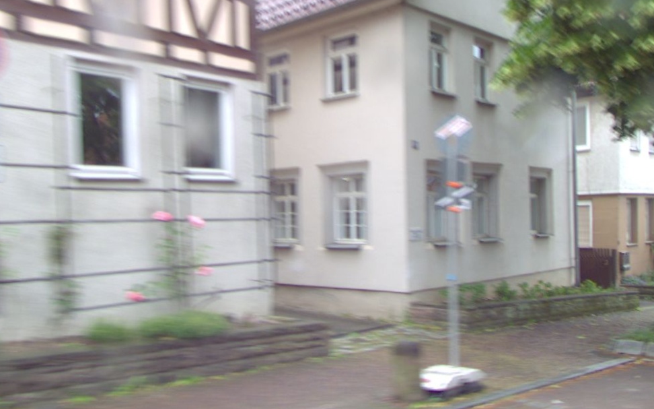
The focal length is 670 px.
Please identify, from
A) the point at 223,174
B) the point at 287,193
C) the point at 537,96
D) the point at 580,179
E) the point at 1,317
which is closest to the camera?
the point at 1,317

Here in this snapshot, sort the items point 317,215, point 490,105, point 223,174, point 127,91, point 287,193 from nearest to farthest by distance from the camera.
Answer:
1. point 127,91
2. point 223,174
3. point 317,215
4. point 490,105
5. point 287,193

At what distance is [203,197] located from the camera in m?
8.17

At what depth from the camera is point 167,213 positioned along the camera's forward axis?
770 centimetres

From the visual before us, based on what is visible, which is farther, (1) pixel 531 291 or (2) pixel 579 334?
(1) pixel 531 291

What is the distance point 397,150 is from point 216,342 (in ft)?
18.2

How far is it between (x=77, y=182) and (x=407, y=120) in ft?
20.0

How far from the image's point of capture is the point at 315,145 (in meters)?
12.7

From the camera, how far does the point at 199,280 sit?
26.4 ft

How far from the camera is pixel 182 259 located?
7.85 meters

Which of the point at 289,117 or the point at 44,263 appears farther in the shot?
the point at 289,117

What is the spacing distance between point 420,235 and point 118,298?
5.85 metres

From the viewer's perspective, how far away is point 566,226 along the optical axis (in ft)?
52.7

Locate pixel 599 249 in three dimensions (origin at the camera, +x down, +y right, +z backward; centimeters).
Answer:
(124, 757, -1937)

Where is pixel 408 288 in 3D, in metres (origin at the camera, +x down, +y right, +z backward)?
(1.35, 1.35, -11.28)

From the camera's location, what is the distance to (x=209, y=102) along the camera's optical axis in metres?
9.47

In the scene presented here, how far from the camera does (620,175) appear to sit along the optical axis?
19.0m

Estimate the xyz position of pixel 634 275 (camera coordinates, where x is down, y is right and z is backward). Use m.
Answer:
(1.92, 8.44, -19.19)

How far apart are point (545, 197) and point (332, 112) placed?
604 centimetres

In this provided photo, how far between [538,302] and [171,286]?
7.20 meters

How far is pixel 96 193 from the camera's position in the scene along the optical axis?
698 cm

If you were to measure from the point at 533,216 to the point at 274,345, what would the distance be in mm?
9062

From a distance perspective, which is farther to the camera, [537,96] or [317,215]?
[317,215]
